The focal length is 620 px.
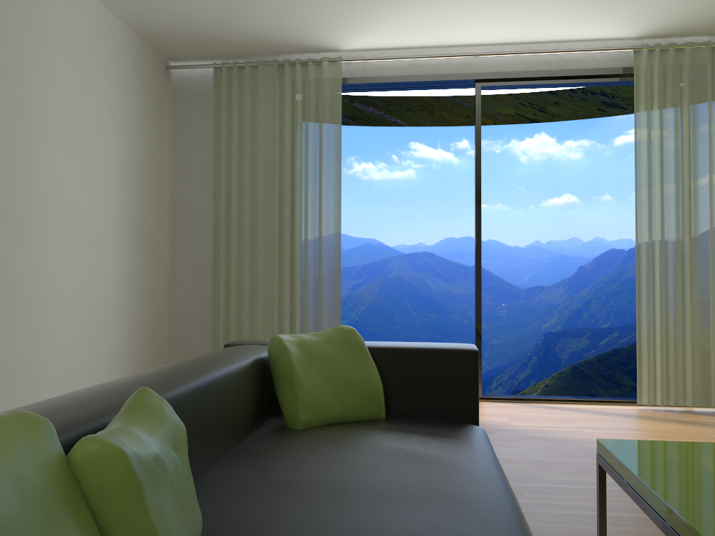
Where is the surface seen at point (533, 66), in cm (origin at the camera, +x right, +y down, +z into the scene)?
(133, -151, 465)

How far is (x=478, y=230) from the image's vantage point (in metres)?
4.70

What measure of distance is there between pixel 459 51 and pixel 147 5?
2.23m

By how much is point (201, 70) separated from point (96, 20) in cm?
117

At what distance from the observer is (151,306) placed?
4.60m

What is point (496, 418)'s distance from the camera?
403cm

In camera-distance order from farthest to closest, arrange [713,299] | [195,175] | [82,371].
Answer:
[195,175]
[713,299]
[82,371]

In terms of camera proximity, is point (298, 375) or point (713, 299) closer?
point (298, 375)

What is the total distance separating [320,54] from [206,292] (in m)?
2.05

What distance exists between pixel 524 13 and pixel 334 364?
9.65ft

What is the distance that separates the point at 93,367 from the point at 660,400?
380cm

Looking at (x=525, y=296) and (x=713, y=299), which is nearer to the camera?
(x=713, y=299)

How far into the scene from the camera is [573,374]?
33.9 feet

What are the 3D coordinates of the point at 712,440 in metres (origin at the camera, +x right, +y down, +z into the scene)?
(1.99, 0.97, 3.48)

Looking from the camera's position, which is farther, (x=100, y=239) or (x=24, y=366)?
(x=100, y=239)

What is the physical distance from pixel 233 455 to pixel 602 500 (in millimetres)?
1226

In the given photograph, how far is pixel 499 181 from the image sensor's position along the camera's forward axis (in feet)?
35.3

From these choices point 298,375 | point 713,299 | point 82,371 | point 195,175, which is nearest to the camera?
point 298,375

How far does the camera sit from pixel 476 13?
13.2 feet

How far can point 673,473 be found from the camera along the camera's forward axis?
170 centimetres

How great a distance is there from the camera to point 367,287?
35.5ft

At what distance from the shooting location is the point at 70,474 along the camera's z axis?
2.64 ft

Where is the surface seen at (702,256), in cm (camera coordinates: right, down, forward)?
(242, -8, 435)
